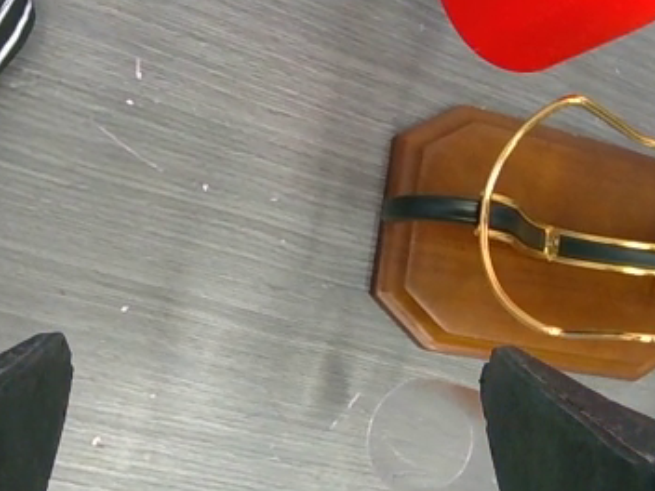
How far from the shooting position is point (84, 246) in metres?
0.345

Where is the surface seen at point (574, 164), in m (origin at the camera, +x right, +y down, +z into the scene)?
(0.142, -0.046, 0.430)

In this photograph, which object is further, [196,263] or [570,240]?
[570,240]

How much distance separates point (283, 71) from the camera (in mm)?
386

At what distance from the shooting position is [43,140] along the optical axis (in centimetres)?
34.1

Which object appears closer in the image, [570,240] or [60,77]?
[60,77]

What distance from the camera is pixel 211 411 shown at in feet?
1.192

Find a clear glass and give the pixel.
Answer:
(421, 434)

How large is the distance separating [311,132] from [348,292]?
88 mm

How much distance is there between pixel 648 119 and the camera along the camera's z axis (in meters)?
0.472

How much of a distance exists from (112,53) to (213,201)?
88mm

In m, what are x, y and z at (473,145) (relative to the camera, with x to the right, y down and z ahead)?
(0.079, -0.054, 0.406)

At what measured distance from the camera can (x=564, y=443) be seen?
109mm

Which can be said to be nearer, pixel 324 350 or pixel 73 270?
pixel 73 270

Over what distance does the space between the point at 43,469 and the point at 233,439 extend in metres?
0.243

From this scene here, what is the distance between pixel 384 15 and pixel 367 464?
0.246 m

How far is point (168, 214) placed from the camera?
1.182 ft

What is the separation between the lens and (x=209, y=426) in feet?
1.189
